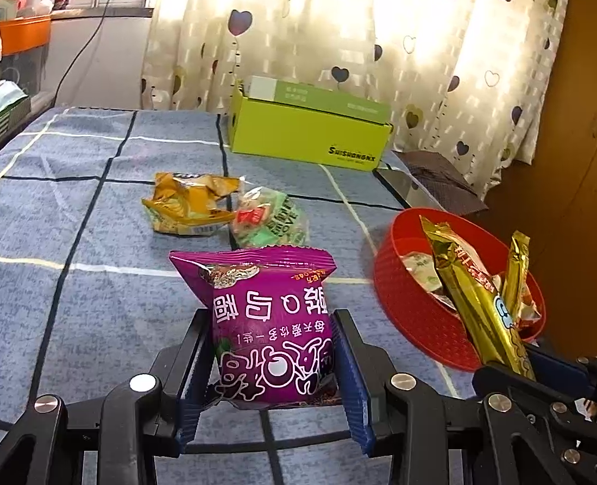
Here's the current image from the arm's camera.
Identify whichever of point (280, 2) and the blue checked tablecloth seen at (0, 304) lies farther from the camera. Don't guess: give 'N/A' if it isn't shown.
point (280, 2)
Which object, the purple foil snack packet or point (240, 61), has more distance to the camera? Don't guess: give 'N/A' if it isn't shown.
point (240, 61)
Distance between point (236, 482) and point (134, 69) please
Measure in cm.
85.8
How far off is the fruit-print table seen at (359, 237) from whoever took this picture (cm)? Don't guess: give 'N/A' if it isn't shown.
N/A
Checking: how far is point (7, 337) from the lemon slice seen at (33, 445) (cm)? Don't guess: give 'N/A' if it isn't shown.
N/A
